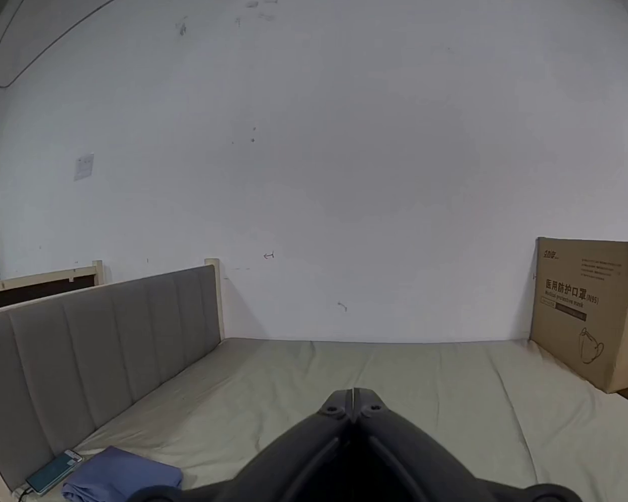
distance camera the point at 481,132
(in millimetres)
1095 millimetres
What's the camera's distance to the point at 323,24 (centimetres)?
121.3 centimetres
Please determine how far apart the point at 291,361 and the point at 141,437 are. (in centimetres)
60.6 centimetres
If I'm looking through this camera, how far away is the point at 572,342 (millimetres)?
732 millimetres
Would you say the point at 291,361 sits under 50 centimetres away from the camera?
Nope
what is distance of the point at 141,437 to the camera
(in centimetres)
52.3 centimetres
